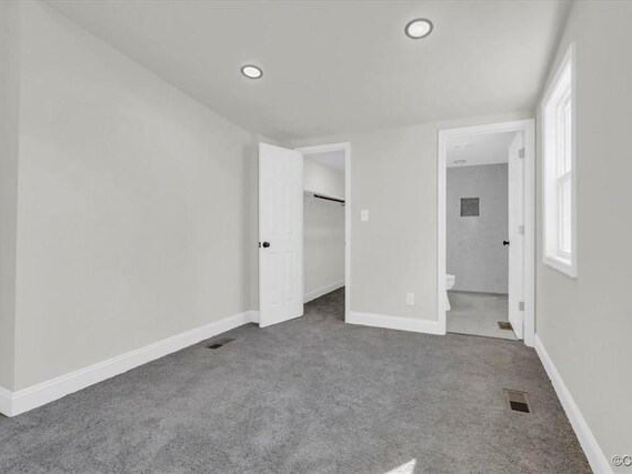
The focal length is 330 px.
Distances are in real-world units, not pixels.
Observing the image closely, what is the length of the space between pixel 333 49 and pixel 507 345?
9.24 feet

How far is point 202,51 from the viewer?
2.36 metres

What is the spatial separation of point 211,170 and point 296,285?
63.0 inches

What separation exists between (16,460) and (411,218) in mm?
3217

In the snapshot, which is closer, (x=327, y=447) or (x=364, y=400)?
(x=327, y=447)

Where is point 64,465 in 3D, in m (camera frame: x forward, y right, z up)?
(1.47, -1.08, -0.99)

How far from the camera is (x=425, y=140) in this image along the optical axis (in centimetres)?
333

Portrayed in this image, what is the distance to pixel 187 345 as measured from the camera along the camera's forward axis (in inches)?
116

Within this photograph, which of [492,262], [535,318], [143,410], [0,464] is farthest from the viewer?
[492,262]

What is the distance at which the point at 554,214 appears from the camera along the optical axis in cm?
241

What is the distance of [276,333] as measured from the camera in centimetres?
332

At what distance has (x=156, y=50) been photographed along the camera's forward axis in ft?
7.78

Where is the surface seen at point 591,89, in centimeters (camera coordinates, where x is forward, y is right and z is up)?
(144, 122, 65)

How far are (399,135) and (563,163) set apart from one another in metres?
1.55

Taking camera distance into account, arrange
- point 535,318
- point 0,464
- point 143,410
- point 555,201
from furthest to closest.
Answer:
point 535,318, point 555,201, point 143,410, point 0,464

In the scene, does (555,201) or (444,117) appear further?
(444,117)

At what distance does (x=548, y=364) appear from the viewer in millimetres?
2315

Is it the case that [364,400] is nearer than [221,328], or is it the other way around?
[364,400]

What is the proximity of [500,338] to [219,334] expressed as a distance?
8.89 feet

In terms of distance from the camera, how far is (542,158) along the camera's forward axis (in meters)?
2.55

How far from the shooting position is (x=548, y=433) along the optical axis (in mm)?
1615

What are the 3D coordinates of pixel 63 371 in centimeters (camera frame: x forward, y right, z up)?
(209, -155, -83)

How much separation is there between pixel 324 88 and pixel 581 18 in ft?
5.61
